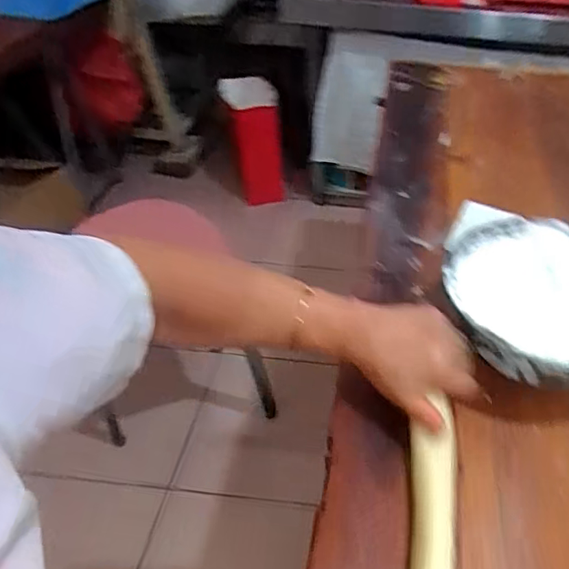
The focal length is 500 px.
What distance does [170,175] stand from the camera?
235.0 cm

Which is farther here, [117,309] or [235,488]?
[235,488]

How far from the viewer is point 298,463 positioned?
1.157m

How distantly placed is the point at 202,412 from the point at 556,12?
1383 millimetres

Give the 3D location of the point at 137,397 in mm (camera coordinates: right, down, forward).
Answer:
(-374, 299, 1363)

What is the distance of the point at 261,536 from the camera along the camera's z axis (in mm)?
1085

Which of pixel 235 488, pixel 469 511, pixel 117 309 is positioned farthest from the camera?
pixel 235 488

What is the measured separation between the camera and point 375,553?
376mm

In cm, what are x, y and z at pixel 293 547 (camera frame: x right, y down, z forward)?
(1.9, 57.8, 106.1)

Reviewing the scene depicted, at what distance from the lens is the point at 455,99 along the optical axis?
3.651 feet

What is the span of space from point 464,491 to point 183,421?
1.011 meters

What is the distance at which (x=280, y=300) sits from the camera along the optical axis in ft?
1.457

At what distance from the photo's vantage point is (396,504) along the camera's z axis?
0.399m

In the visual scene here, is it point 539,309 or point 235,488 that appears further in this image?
point 235,488

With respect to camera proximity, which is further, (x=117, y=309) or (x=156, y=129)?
(x=156, y=129)

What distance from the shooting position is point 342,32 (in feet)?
5.452

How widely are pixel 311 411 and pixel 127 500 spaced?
1.500 feet

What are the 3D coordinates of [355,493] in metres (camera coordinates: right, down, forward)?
(0.062, 0.182, 0.417)

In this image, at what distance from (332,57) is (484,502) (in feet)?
4.751

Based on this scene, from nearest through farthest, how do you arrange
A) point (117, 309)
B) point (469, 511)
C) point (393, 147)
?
point (117, 309) → point (469, 511) → point (393, 147)

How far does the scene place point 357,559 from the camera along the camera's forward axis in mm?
377

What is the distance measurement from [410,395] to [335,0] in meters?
1.448

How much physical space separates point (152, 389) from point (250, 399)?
264mm
